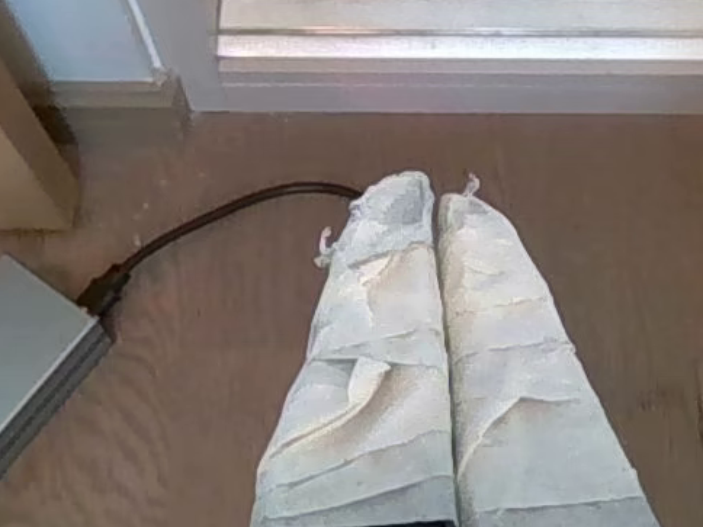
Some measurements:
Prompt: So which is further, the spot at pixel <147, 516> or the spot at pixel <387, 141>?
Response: the spot at pixel <387, 141>

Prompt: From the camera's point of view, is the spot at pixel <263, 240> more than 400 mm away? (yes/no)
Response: yes

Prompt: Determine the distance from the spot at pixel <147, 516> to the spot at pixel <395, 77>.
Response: 416 mm

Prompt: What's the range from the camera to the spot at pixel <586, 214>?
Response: 809 mm

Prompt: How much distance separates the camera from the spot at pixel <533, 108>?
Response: 845 mm

